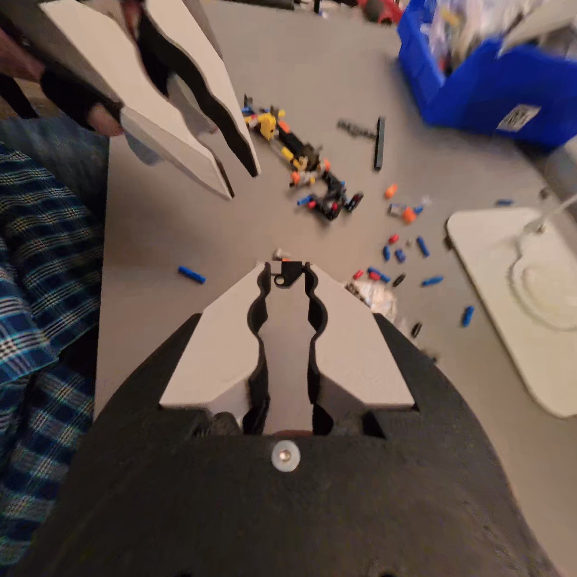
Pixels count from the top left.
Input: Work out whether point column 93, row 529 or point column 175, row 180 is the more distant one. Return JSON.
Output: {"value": "point column 175, row 180"}
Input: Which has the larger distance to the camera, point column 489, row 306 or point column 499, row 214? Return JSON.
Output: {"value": "point column 499, row 214"}
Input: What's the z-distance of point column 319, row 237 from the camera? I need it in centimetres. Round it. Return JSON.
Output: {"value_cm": 25}
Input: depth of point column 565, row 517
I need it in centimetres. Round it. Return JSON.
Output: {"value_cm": 19}
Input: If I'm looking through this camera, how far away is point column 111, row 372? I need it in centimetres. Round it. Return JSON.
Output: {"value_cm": 17}
